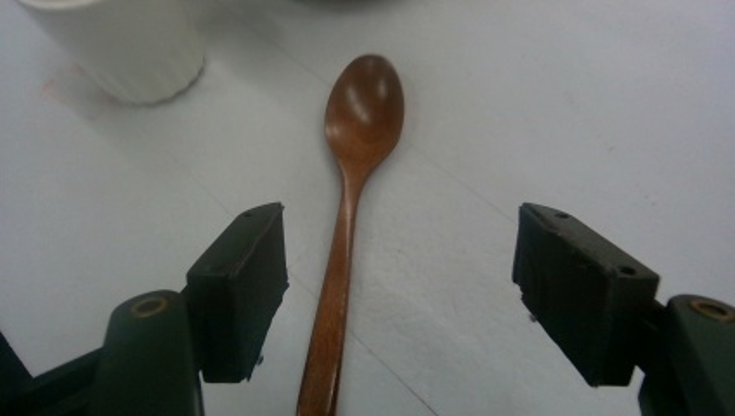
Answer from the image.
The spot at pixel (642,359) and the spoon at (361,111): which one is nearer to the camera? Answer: spot at pixel (642,359)
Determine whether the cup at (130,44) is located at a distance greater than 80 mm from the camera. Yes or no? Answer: Yes.
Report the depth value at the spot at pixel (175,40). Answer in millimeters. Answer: 195
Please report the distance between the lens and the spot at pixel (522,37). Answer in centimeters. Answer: 23.2
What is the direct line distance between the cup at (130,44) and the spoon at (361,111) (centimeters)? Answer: 11.4
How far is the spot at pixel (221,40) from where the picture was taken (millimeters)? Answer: 234
